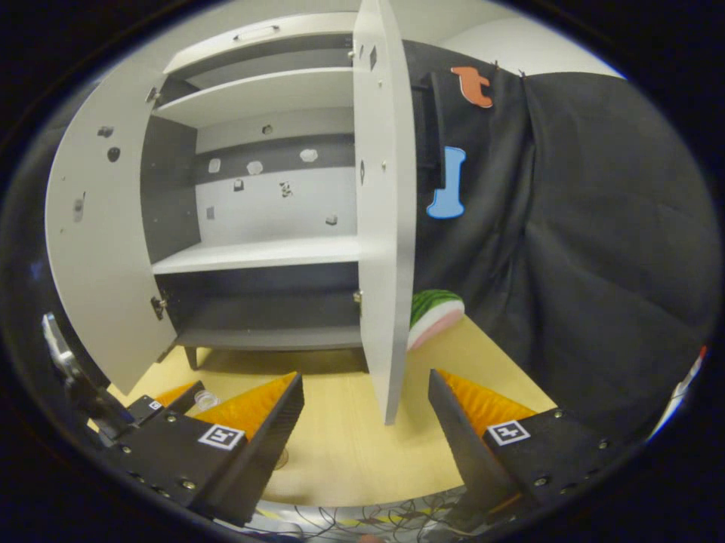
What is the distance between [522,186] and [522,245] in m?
0.270

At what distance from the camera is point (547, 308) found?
2.423ft

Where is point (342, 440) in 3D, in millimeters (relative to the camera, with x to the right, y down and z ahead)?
(-37, 354, 343)

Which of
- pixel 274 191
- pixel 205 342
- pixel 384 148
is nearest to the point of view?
pixel 384 148

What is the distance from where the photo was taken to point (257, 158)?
0.556 meters

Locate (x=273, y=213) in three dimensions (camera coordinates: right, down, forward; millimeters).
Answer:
(-245, -183, 612)

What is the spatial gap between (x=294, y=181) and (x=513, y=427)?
2.230 ft

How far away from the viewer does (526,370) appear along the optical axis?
0.819 meters

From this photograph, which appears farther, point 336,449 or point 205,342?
point 205,342

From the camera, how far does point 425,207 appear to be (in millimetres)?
736

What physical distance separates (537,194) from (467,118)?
423 mm

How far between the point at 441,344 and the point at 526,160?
85.3 centimetres

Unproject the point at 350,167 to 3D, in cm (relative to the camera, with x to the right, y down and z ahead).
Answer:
(-3.2, -32.2, 59.8)

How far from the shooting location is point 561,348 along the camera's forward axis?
25.85 inches

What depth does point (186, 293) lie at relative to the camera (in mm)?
543

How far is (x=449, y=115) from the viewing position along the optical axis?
636mm

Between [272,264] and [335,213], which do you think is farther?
[335,213]

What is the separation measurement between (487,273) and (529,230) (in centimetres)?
27.8

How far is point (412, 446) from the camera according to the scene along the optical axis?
31.9 cm

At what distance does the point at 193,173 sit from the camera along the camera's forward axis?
1.747ft

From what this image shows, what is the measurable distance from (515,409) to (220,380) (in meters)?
0.664

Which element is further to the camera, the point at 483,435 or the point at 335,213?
the point at 335,213

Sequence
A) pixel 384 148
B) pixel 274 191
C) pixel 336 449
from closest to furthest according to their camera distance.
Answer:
pixel 384 148
pixel 336 449
pixel 274 191
